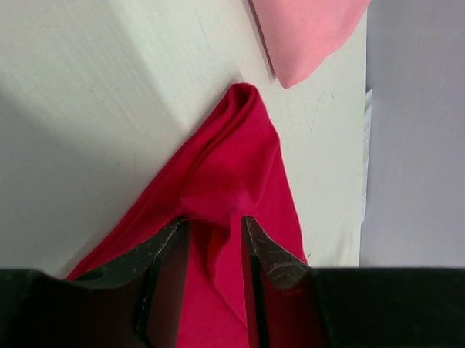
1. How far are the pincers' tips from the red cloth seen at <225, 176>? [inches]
1.4
